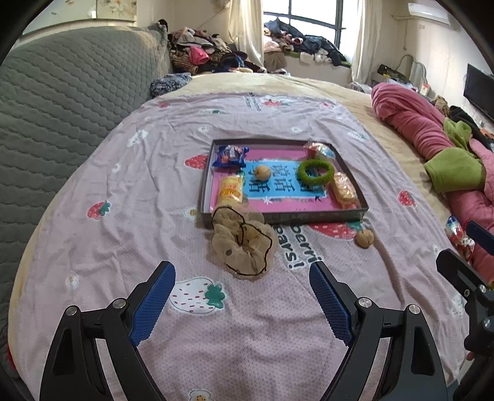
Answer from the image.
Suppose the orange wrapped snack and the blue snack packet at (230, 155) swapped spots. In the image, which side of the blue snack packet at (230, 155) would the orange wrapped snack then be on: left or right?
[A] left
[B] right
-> [A] left
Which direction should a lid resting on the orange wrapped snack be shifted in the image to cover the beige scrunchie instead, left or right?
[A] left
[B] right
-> [A] left
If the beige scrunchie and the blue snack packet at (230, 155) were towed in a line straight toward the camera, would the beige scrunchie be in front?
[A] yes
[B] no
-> [A] yes
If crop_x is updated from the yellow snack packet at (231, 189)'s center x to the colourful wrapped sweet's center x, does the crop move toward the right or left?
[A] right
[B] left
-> [A] right
